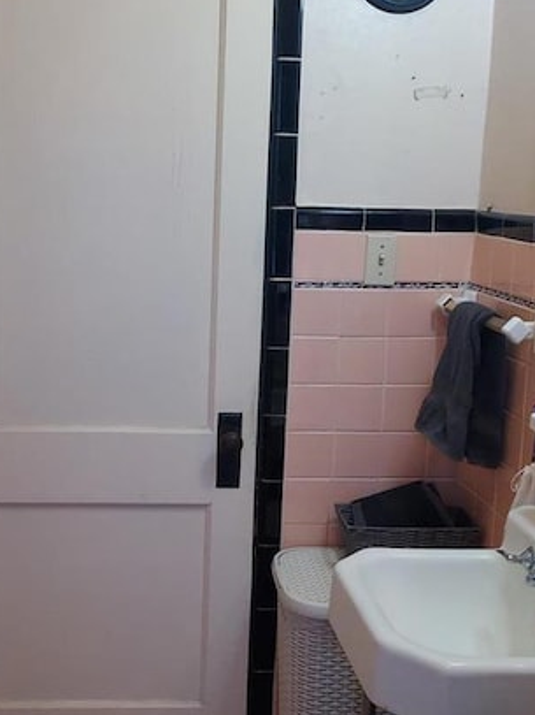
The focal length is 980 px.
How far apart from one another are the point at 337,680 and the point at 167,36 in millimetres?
1403

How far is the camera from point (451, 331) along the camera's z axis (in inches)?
84.6

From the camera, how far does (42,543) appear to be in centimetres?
223

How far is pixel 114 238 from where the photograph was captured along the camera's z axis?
2.13m

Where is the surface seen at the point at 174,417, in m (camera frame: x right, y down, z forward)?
(-0.21, 0.14, 2.23)

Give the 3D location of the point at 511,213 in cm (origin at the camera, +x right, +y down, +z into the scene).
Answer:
(50, -30, 209)

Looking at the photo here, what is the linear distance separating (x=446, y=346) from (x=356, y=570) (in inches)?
25.3

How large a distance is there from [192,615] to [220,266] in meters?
0.83

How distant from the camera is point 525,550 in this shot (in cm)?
179

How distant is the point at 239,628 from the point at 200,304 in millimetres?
775

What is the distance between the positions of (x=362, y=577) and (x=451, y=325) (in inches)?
26.2

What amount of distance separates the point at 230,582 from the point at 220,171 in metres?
0.95

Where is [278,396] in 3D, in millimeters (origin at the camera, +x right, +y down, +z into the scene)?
(21, 87, 2243)

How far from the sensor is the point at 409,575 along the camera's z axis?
1804mm

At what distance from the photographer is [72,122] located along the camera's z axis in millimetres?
2077

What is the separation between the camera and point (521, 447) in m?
2.05

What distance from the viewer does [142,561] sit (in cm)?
228

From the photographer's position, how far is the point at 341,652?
2.06m
